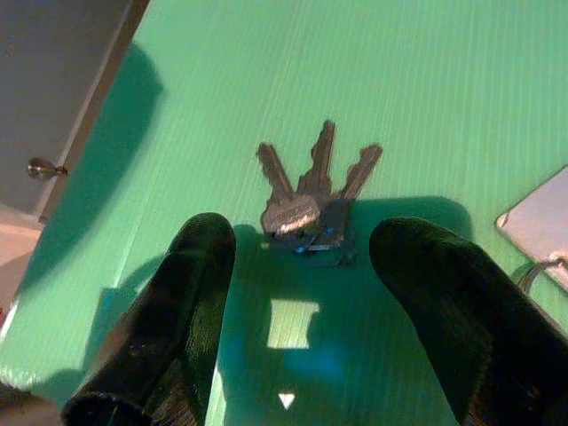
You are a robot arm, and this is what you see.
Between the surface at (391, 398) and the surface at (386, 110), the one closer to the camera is the surface at (391, 398).
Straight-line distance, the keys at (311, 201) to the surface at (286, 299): 0.03m.
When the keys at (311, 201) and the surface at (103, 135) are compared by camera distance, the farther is the surface at (103, 135).
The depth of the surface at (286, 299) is 0.11m.
